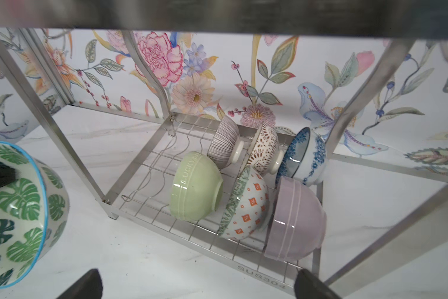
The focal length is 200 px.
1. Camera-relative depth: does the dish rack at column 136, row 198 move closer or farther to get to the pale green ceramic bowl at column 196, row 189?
closer
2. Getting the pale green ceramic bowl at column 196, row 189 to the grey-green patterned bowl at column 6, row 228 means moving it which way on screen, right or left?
left
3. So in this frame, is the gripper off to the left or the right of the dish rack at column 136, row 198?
right
